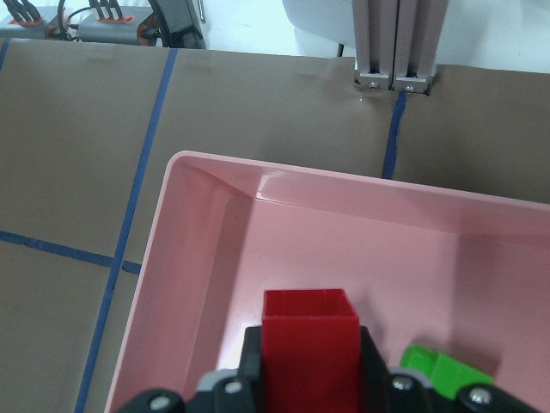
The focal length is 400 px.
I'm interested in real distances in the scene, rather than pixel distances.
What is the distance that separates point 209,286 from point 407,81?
25.6 centimetres

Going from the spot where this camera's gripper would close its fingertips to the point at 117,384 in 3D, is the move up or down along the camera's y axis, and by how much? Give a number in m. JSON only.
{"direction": "down", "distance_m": 0.063}

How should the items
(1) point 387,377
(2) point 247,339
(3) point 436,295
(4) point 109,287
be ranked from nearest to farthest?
(1) point 387,377 → (2) point 247,339 → (3) point 436,295 → (4) point 109,287

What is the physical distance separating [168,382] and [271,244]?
14.6 cm

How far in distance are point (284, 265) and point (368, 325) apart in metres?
0.088

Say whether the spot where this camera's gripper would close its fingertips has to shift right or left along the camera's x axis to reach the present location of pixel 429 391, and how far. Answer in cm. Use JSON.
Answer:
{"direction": "right", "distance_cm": 2.9}

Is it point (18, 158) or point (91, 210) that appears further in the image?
point (18, 158)

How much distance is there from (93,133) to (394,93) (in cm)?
32.1

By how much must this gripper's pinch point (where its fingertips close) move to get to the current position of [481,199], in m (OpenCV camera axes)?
(0.112, -0.062, 0.081)

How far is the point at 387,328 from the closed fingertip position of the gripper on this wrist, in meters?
0.194

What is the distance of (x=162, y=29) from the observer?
491 mm

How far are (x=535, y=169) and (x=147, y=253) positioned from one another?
0.316m

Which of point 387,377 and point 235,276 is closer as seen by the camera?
point 387,377

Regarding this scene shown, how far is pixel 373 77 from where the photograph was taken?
1.159 ft

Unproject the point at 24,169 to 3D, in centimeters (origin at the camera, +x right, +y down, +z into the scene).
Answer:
(-28.9, -4.2, 45.6)

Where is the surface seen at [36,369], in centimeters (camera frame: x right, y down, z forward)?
(-24.5, 16.6, 40.5)

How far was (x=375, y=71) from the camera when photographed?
0.351 m

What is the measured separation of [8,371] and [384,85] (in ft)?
1.552

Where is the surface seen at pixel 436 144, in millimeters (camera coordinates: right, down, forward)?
(141, -55, 352)

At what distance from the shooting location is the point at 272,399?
107 millimetres

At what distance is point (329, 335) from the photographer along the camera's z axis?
0.422 feet

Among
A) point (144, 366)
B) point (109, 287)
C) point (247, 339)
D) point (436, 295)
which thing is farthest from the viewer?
point (109, 287)

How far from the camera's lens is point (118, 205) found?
0.418 meters

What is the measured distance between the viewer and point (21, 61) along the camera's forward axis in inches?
19.20

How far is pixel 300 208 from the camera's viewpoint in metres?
0.368

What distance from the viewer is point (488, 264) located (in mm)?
323

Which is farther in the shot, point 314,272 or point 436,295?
point 314,272
